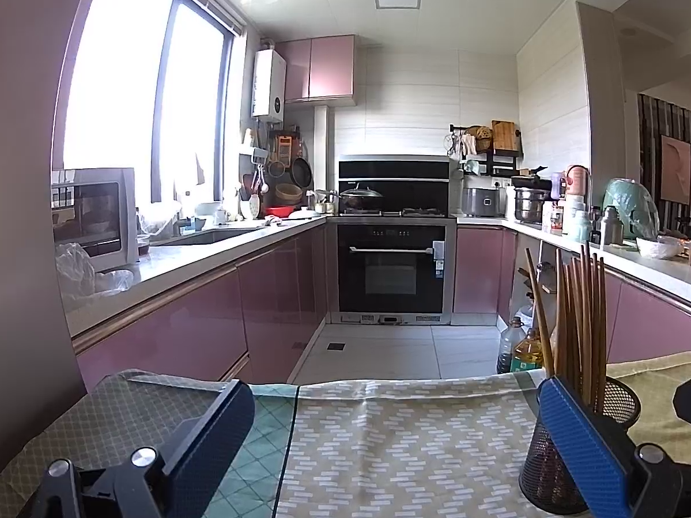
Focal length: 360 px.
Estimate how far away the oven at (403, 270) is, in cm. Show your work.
Physical span ≈ 89.9 cm
Opposite edges: (328, 269), (454, 271)
Span in the image = √((454 - 328)² + (271 - 269)²) = 126 px
Depth = focal length × physical span / span in the image = 360 × 89.9 / 126 = 256.9 cm
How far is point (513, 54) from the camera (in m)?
2.594
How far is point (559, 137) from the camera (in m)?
2.021
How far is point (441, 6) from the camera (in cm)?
186.7
